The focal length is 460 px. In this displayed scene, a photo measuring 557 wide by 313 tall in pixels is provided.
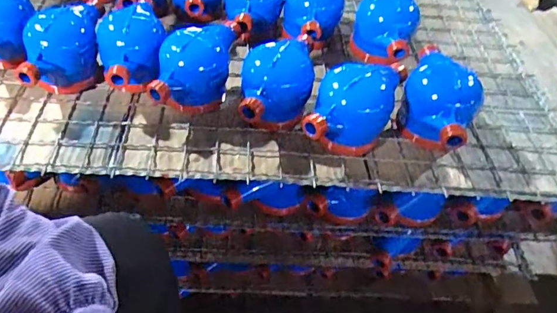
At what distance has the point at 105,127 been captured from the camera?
0.52 meters

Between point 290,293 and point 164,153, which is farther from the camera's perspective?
point 290,293

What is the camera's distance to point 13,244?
281mm

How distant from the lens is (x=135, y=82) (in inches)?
21.44

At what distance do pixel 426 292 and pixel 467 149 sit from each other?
283 mm

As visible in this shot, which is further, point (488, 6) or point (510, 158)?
point (488, 6)

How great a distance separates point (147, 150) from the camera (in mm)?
504

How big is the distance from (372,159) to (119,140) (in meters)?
0.29

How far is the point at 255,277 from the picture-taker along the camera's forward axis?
0.72m

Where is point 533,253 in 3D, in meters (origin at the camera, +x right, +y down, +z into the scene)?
(0.381, 0.145, 0.743)

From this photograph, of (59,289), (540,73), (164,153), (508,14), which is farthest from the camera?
(508,14)

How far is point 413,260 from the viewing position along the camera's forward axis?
699 mm

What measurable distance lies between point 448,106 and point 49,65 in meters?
0.45

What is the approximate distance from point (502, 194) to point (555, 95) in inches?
10.02

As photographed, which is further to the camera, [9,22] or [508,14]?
[508,14]

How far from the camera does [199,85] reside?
0.53 m

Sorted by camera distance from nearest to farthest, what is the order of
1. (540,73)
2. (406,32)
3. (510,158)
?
(510,158), (406,32), (540,73)

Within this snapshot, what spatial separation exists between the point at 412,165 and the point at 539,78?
320 millimetres

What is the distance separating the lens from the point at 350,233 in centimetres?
60.1

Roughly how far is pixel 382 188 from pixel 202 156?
0.20 metres

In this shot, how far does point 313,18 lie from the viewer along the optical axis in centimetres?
65.4

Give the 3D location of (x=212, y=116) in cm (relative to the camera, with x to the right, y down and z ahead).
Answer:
(-8.4, -5.0, 57.7)

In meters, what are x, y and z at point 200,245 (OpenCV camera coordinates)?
(-0.109, 0.124, 0.638)
